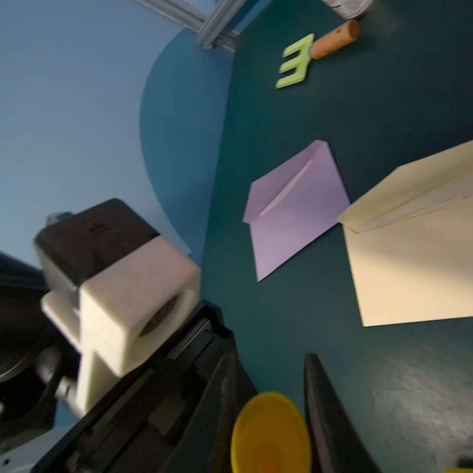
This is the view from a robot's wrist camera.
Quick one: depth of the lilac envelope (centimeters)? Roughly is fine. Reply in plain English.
It's about 41 cm away.

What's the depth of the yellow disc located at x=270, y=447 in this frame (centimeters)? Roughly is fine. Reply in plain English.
I'd say 7 cm.

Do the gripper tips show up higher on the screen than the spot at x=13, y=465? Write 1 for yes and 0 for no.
1.

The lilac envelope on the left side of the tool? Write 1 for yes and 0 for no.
0

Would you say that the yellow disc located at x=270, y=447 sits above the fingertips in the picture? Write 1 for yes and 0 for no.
0.

